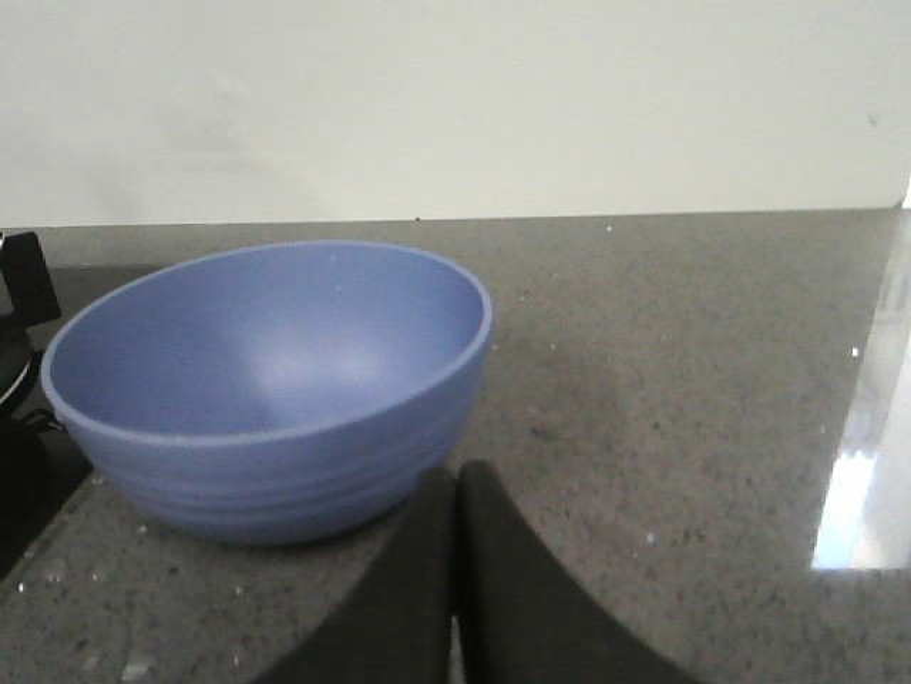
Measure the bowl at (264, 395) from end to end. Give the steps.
Actual size ≈ 12.1 cm
Opposite edges: (61, 421), (482, 369)
Size in the image = √((482 - 61)² + (421 - 369)²) = 424 px
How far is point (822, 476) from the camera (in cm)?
26.7
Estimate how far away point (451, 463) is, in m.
0.280
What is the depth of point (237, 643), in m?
0.210
